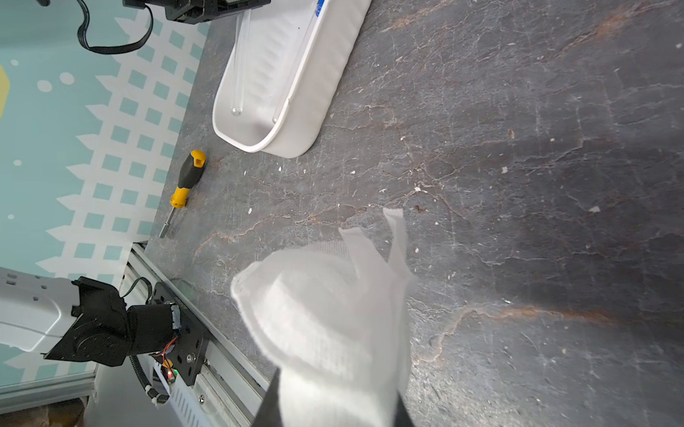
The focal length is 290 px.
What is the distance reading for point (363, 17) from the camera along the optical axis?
310mm

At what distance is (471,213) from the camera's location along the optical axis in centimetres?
22.2

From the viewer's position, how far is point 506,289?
0.665 ft

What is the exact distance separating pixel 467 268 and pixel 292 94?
210 mm

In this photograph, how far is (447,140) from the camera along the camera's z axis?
9.52 inches

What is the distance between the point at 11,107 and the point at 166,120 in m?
0.254

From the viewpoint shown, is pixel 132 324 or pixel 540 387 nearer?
pixel 540 387

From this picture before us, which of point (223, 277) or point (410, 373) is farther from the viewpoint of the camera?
point (223, 277)

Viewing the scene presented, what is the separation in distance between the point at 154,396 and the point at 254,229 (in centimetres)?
30.6

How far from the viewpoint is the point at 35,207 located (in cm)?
52.5

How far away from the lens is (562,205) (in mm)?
191

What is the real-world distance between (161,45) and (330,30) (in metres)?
0.564

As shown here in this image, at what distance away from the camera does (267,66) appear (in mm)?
393

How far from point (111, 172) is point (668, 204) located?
2.665 feet

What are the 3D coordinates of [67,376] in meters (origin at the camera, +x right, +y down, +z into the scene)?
(-0.597, 0.330, 0.626)

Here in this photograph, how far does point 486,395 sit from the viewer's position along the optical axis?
20.1cm

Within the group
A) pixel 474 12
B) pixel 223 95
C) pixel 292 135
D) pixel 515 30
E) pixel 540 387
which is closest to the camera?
pixel 540 387

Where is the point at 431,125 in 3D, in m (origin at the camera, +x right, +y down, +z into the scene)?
(0.077, -0.072, 0.253)

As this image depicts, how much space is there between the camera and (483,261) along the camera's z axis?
21.3 centimetres

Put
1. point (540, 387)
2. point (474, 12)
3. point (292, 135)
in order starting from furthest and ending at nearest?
point (292, 135), point (474, 12), point (540, 387)

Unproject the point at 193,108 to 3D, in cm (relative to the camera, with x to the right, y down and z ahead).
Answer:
(-31.7, -20.8, 59.0)

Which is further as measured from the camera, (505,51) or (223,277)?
(223,277)

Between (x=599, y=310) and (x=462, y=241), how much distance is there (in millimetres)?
80
